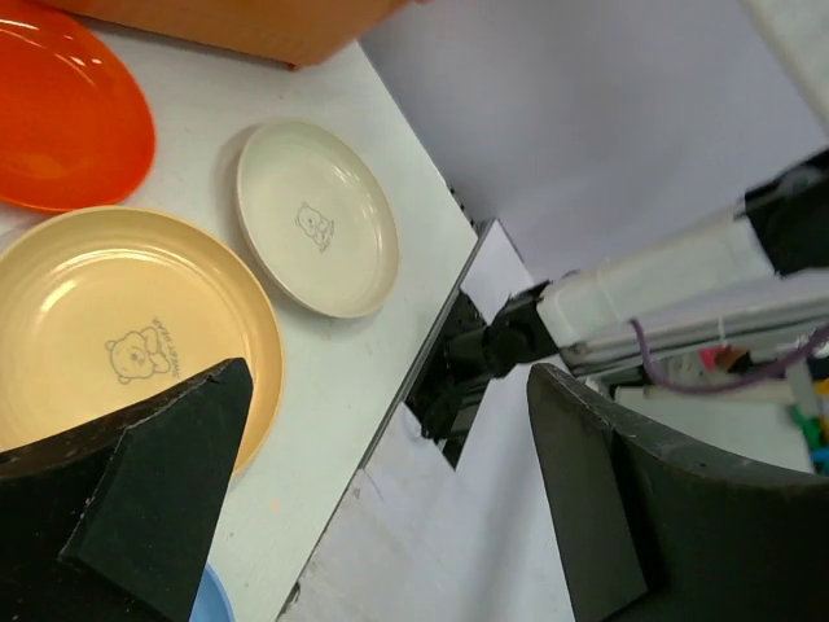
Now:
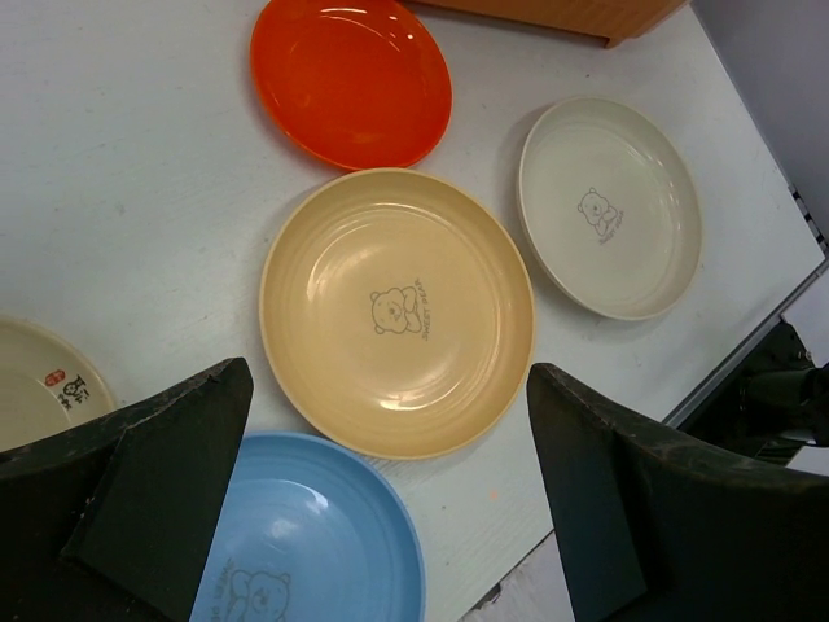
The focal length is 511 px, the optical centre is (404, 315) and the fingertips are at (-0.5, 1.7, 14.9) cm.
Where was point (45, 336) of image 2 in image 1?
out of view
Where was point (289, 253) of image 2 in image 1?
out of view
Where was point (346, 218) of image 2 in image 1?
[58, 266]
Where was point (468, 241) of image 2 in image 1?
[199, 270]
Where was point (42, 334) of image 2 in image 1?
out of view
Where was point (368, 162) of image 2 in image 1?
[71, 200]
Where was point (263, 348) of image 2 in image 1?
out of view
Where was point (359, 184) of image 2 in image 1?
[67, 228]
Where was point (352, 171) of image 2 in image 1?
[55, 214]
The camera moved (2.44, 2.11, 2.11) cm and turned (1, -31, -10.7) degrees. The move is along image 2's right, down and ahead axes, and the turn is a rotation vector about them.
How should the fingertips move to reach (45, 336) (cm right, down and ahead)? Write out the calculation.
In image 1: out of view, so can't triangulate
Estimated depth ~ 27.2 cm
Right of the camera ~ -19.4 cm
Down from the camera ~ 1.1 cm
Offset = (right, down, depth) - fingertips = (-19.4, 1.1, 27.2) - (-0.5, 1.7, 14.9) = (-18.9, -0.6, 12.3) cm
Would the fingertips close on that exact spot? no
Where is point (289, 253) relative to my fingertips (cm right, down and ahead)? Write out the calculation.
In image 1: out of view, so can't triangulate
Estimated depth ~ 33.0 cm
Right of the camera = (x - centre x) * depth / focal length = (289 - 404) * 33.0 / 511 = -7.4 cm
Down from the camera = (y - centre y) * depth / focal length = (253 - 315) * 33.0 / 511 = -4.0 cm
Offset = (right, down, depth) - fingertips = (-7.4, -4.0, 33.0) - (-0.5, 1.7, 14.9) = (-6.9, -5.7, 18.1) cm
Would the fingertips close on that exact spot? no
